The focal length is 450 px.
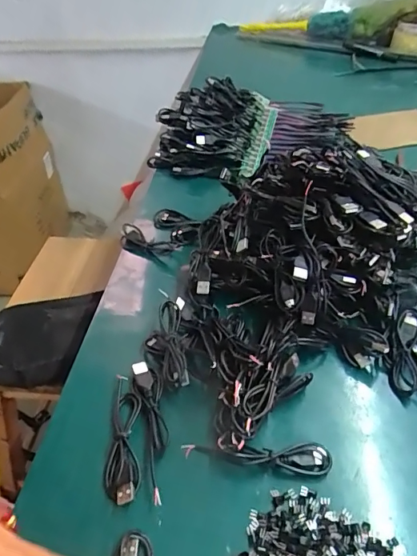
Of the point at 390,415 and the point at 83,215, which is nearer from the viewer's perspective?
the point at 390,415

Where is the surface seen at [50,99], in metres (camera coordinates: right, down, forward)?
(-0.519, -0.585, 1.486)

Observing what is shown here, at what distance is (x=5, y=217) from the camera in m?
1.350

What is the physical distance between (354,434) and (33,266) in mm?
765

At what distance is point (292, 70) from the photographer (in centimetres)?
115.5

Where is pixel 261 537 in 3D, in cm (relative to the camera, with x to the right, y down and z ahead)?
(3.6, 17.5, 30.6)

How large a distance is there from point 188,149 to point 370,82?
59.0cm

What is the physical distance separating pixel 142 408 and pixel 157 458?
0.043m

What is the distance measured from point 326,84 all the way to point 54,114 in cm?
90.8

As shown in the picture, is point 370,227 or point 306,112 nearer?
point 370,227

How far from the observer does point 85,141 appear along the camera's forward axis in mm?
1549

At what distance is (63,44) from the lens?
1287 mm

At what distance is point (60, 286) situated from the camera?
36.60 inches

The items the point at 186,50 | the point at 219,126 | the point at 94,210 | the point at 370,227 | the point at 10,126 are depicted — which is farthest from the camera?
the point at 94,210

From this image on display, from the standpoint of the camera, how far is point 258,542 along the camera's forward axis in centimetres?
30.4

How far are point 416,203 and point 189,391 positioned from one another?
28.8 cm

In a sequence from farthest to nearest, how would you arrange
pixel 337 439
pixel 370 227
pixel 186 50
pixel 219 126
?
pixel 186 50 > pixel 219 126 > pixel 370 227 > pixel 337 439

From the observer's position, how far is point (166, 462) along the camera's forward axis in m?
0.350

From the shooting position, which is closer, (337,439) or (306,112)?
(337,439)

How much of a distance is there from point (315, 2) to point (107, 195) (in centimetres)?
92.8

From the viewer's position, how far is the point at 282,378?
1.264ft

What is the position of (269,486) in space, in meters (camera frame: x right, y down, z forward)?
(0.045, 0.155, 0.337)

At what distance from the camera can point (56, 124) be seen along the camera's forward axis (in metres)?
1.549
